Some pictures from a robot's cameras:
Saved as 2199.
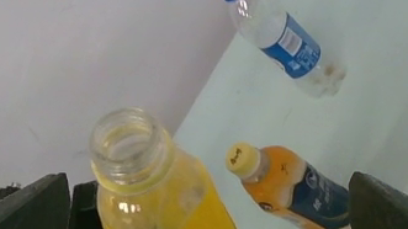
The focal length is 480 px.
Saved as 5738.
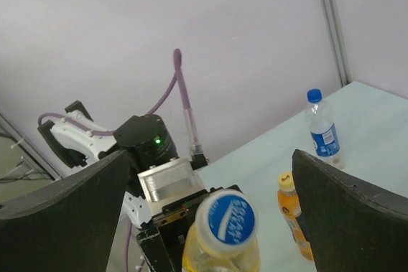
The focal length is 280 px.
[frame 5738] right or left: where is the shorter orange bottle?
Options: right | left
right
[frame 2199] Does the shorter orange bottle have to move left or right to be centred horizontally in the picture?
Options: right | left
left
